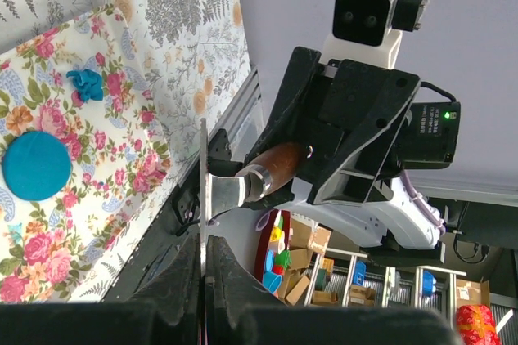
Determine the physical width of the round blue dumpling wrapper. 2.5 in
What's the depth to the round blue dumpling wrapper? 12.1 in
